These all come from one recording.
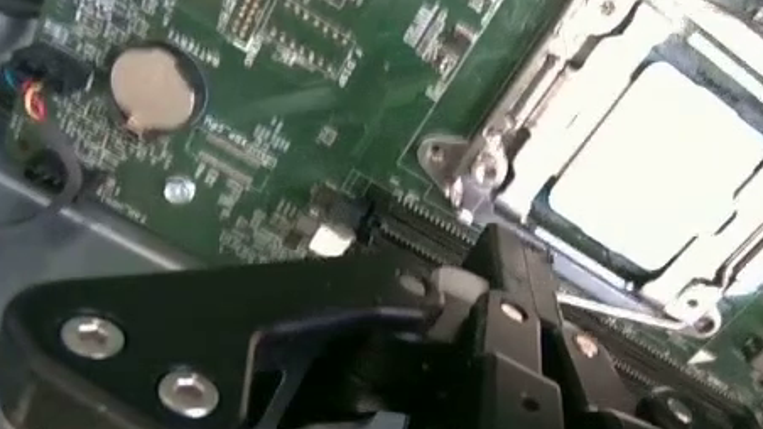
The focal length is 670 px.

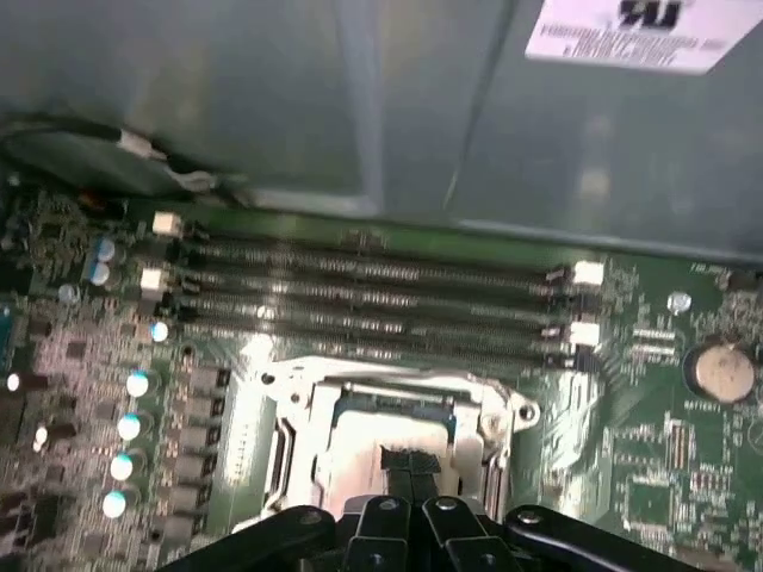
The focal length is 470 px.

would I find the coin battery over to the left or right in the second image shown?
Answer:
Right
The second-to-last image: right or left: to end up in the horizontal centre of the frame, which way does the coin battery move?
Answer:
Right
